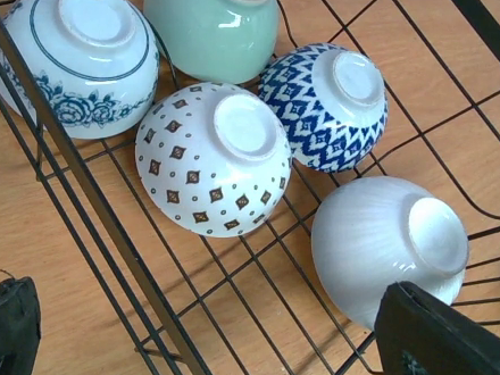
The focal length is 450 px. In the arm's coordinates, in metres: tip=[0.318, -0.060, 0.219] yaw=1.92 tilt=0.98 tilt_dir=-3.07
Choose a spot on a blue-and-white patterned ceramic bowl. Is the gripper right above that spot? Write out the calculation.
Blue-and-white patterned ceramic bowl: at (325, 89)
Going straight down, the gripper lands at: (75, 348)
Gap right in the picture ~ 0.150 m
Gap up in the picture ~ 0.183 m
Picture right, in the arm's axes = (cos(yaw), sin(yaw)) = (cos(1.92), sin(1.92)) = (-0.342, 0.940)
Picture up, in the arm's axes = (-sin(yaw), cos(yaw)) = (-0.940, -0.342)
Move = gap right * picture right + gap up * picture up = 0.150 * (-0.342, 0.940) + 0.183 * (-0.940, -0.342) = (-0.223, 0.078) m
Goal = tip + move = (0.318, -0.060) + (-0.223, 0.078) = (0.095, 0.018) m
Length of the move = sqrt((-0.223)**2 + 0.078**2) = 0.236 m
Lined up (within 0.02 m)? 0.236 >= 0.02, so no
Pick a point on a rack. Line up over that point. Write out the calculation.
Rack: at (206, 307)
Going straight down, the gripper lands at: (75, 348)
Gap right in the picture ~ 0.082 m
Gap up in the picture ~ 0.029 m
Picture right, in the arm's axes = (cos(yaw), sin(yaw)) = (cos(1.92), sin(1.92)) = (-0.342, 0.940)
Picture up, in the arm's axes = (-sin(yaw), cos(yaw)) = (-0.940, -0.342)
Move = gap right * picture right + gap up * picture up = 0.082 * (-0.342, 0.940) + 0.029 * (-0.940, -0.342) = (-0.055, 0.067) m
Goal = tip + move = (0.318, -0.060) + (-0.055, 0.067) = (0.263, 0.007) m
Length of the move = sqrt((-0.055)**2 + 0.067**2) = 0.087 m
Lined up to begin with (within 0.02 m)? 0.087 >= 0.02, so no
